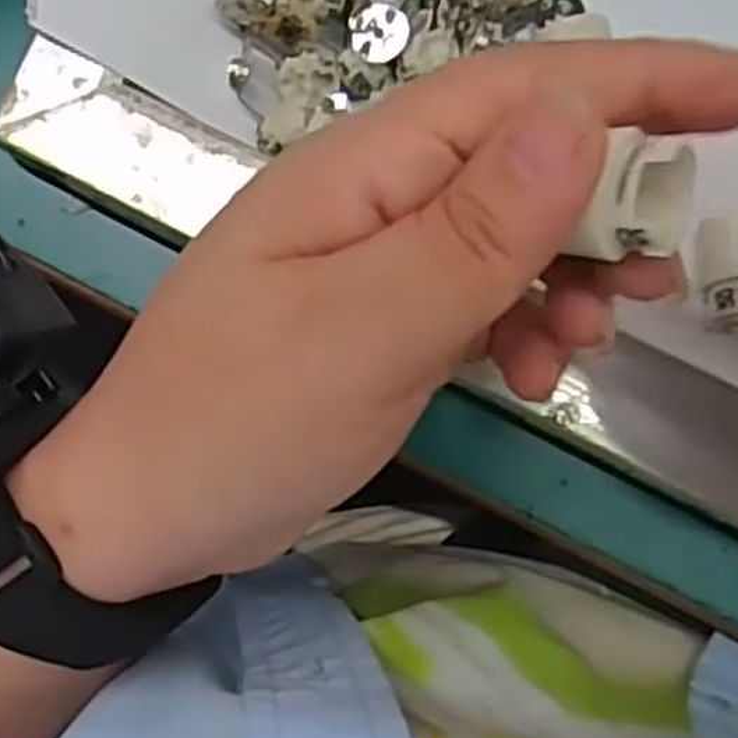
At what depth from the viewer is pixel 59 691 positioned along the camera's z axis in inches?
8.06

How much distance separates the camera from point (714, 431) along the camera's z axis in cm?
26.5

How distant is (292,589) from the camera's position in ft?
0.916

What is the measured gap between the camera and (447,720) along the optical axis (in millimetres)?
212

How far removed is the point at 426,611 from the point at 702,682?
8.1 centimetres

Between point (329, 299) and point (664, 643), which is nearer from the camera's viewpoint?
point (329, 299)

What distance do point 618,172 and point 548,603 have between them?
0.160 meters

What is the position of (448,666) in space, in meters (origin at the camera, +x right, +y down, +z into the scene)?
(0.019, 0.073, 0.242)

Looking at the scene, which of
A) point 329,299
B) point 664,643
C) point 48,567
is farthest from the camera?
point 664,643

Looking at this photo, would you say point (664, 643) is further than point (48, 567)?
Yes

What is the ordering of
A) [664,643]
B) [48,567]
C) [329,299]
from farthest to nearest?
[664,643], [48,567], [329,299]

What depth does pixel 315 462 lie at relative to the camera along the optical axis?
162 millimetres

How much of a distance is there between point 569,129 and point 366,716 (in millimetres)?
109

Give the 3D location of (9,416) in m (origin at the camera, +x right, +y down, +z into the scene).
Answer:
(-0.070, 0.009, 0.185)

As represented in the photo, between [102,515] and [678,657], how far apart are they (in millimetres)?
186

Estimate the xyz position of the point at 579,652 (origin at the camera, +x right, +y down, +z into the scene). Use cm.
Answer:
(5.7, 7.9, 27.7)

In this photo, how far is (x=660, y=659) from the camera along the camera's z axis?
0.936 feet

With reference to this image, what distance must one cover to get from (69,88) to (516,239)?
6.49 inches

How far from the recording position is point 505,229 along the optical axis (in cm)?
16.3

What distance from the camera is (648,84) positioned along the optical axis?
177mm

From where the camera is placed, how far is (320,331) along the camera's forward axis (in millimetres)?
159
